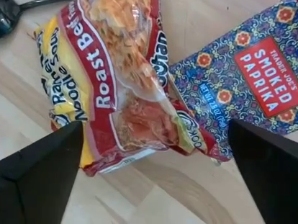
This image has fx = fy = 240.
Which is in closer range of the fingertips, the ramen noodle packet at [126, 73] or the smoked paprika tin at [270, 73]? Answer in a sentence.
Answer: Closer one's the ramen noodle packet.
